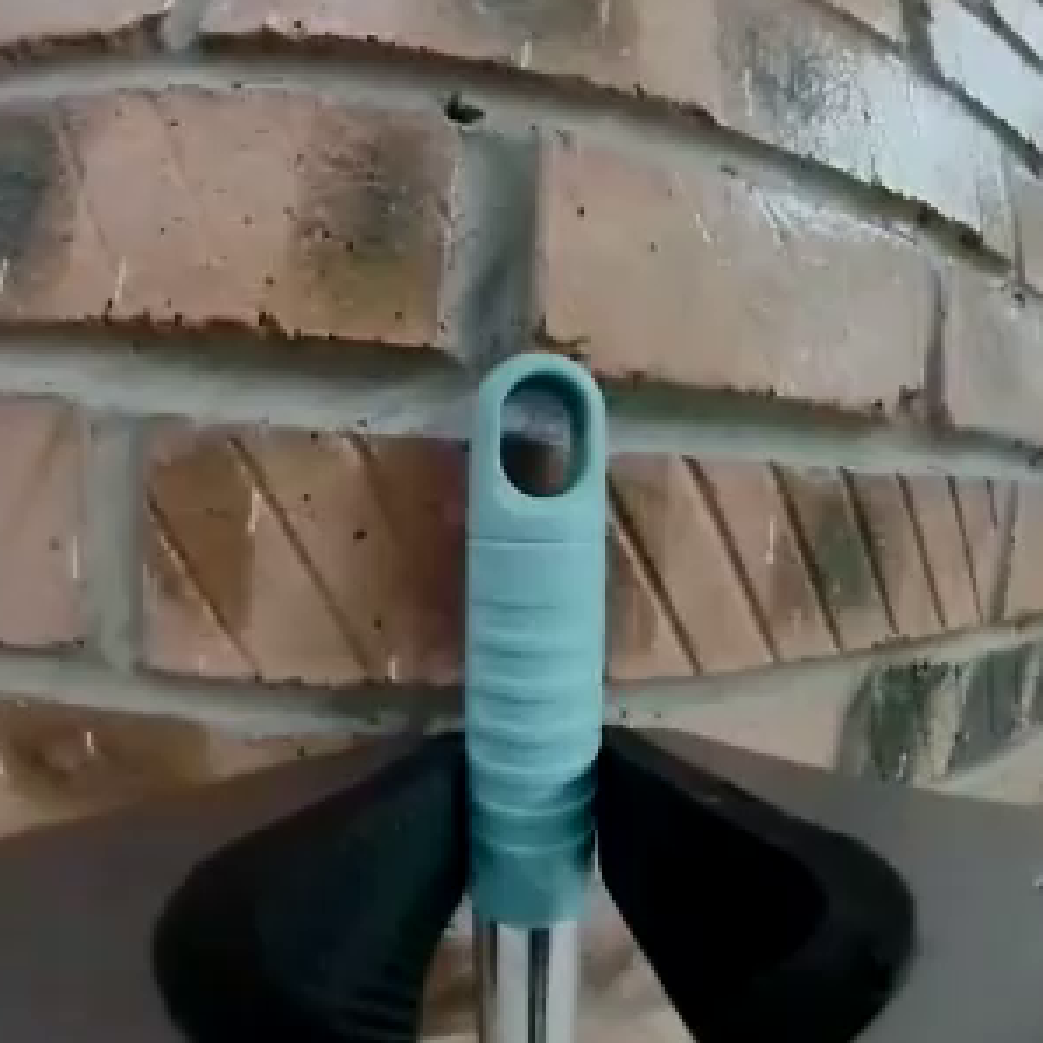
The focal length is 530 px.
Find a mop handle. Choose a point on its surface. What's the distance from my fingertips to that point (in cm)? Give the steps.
Where the fingertips would meet: pixel (573, 707), depth: about 11.0 cm
Mop handle: pixel (530, 551), depth: about 9.1 cm
Ahead = object depth - fingertip depth = 9.1 - 11.0 = -1.9 cm
Right of the fingertips: about -0.9 cm
Down from the fingertips: about -3.8 cm
Total distance = sqrt(ahead^2 + right^2 + down^2) = sqrt((-1.9)^2 + (-0.9)^2 + (-3.8)^2) = 4.3 cm
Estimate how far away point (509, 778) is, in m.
0.09
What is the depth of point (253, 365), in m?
0.09
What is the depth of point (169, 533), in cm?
8.5
